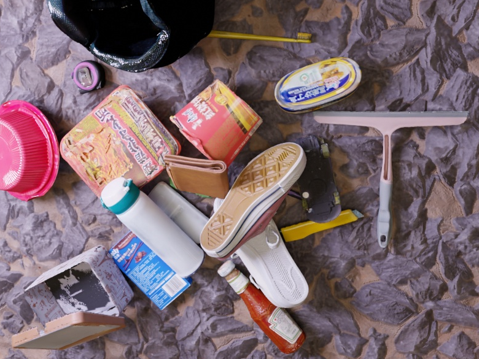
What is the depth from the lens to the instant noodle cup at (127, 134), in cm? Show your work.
Edges: (82, 180), (156, 116)
Actual size across the view ≈ 17.8 cm
Apparent size = sqrt((156 - 82)^2 + (180 - 116)^2) = 98 px
Focal length ≈ 560 px
Depth = focal length * actual size / apparent size = 560 * 17.8 / 98 = 101.7 cm
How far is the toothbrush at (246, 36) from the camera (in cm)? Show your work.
Edges: (207, 36), (311, 38)
Actual size across the view ≈ 18.2 cm
Apparent size = sqrt((311 - 207)^2 + (38 - 36)^2) = 104 px
Depth = focal length * actual size / apparent size = 560 * 18.2 / 104 = 98.0 cm
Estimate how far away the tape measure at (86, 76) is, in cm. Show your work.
Edges: (71, 76), (104, 76)
Actual size across the view ≈ 6.1 cm
Apparent size = 104 - 71 = 33 px
Depth = focal length * actual size / apparent size = 560 * 6.1 / 33 = 103.5 cm
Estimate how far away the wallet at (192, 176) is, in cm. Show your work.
Edges: (166, 172), (228, 180)
Actual size across the view ≈ 10.6 cm
Apparent size = sqrt((228 - 166)^2 + (180 - 172)^2) = 63 px
Depth = focal length * actual size / apparent size = 560 * 10.6 / 63 = 94.2 cm
